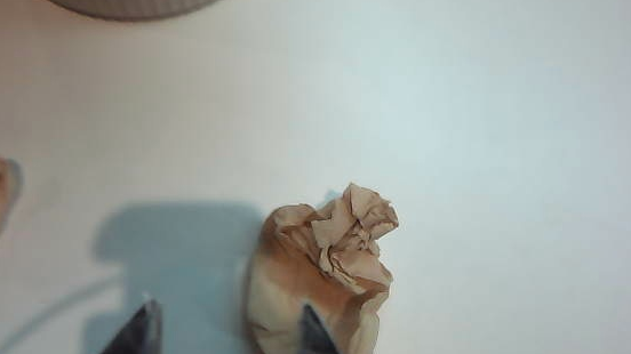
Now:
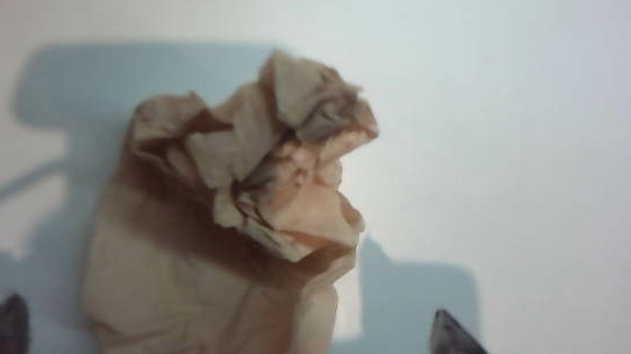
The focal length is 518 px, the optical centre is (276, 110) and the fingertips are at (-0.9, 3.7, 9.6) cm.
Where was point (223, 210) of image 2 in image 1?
[324, 261]
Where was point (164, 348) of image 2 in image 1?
[289, 340]
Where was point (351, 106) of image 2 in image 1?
[385, 209]
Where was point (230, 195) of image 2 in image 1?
[327, 254]
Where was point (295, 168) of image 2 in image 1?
[359, 239]
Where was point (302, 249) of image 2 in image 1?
[362, 287]
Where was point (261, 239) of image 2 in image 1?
[341, 280]
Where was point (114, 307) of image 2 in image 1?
[264, 316]
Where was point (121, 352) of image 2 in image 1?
[267, 341]
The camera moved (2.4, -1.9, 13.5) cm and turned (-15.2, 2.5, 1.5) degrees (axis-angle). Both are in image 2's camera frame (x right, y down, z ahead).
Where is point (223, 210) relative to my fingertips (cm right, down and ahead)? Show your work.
Same point in image 1: (324, 261)
Lens distortion: small
Corrected for the turn = (324, 261) rotated by (15.2, -2.5, -1.5) degrees = (302, 118)
Disparity in y = 118 − 210 = -92 px
Pixels from centre = 118 − 110 = 8 px
Depth = (focal length × move down − pixels from centre × move ahead) / disparity = (518 × (-1.9) − 8 × 13.5) / (-92) = (-984.2 − 108) / (-92) = -1092.2 / (-92) = 11.9 cm
Right of the camera = (x − centre x) × depth / focal length = (223 − 276) × 11.9 / 518 = -1.2 cm
Down from the camera = (y − centre y) × depth / focal length = (210 − 110) × 11.9 / 518 = 2.3 cm
From the fingertips = (right, down, depth) − fingertips = (-1.2, 2.3, 11.9) − (-0.9, 3.7, 9.6) = (-0.3, -1.4, 2.3) cm
Would closing now pinch that exact spot? no
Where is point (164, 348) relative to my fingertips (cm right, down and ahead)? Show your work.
Same point in image 1: (289, 340)
Lens distortion: small
Corrected for the turn = (289, 340) rotated by (15.2, -2.5, -1.5) degrees = (270, 190)
Disparity in y = 190 − 348 = -158 px
Pixels from centre = 190 − 110 = 80 px
Depth = (focal length × move down − pixels from centre × move ahead) / disparity = (518 × (-1.9) − 80 × 13.5) / (-158) = (-984.2 − 1080) / (-158) = -2064.2 / (-158) = 13.1 cm
Right of the camera = (x − centre x) × depth / focal length = (164 − 276) × 13.1 / 518 = -2.8 cm
Down from the camera = (y − centre y) × depth / focal length = (348 − 110) × 13.1 / 518 = 6.0 cm
From the fingertips = (right, down, depth) − fingertips = (-2.8, 6.0, 13.1) − (-0.9, 3.7, 9.6) = (-1.9, 2.3, 3.5) cm
Would closing now pinch that exact spot? no
